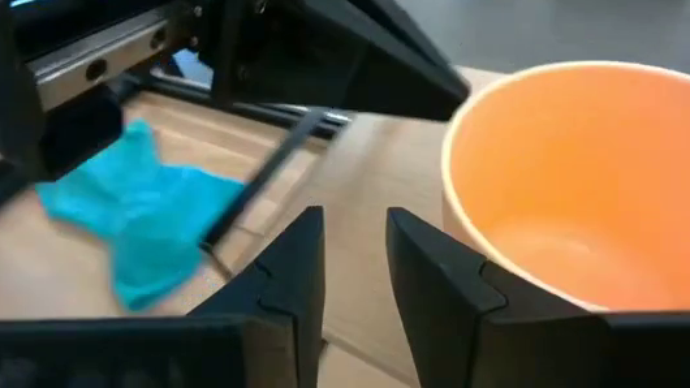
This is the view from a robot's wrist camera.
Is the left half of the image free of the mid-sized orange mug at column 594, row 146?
Yes
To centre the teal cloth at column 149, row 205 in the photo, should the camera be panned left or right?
Left
